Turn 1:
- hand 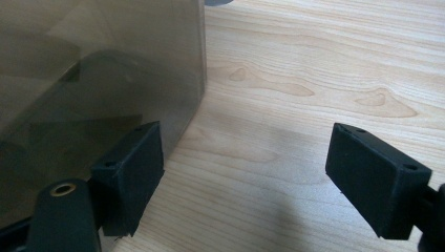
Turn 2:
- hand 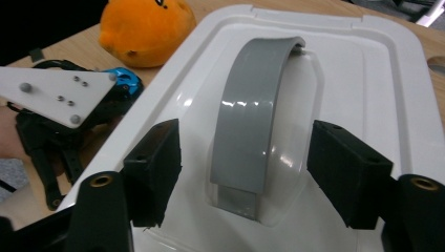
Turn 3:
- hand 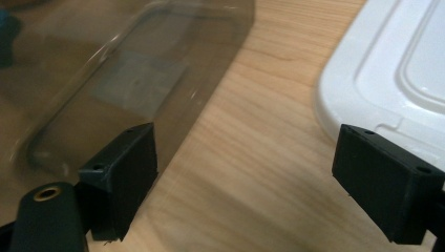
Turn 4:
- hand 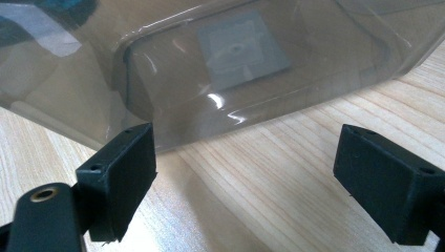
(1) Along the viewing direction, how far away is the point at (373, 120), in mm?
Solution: 118 millimeters.
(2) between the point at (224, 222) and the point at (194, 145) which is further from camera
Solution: The point at (194, 145).
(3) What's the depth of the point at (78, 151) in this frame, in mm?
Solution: 145 millimeters.
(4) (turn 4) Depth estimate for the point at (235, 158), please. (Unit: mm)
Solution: 122 millimeters.
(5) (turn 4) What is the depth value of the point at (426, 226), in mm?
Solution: 60 millimeters.
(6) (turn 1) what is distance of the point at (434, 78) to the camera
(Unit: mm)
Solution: 165 millimeters.
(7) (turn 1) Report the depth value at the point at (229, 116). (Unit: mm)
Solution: 160 millimeters.
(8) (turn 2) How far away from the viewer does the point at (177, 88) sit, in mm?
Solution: 183 millimeters.
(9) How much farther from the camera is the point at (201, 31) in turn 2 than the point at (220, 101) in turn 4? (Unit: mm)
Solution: 71 millimeters.
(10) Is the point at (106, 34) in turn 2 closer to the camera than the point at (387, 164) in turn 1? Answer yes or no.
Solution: No.
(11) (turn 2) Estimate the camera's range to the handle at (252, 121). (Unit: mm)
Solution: 103 millimeters.
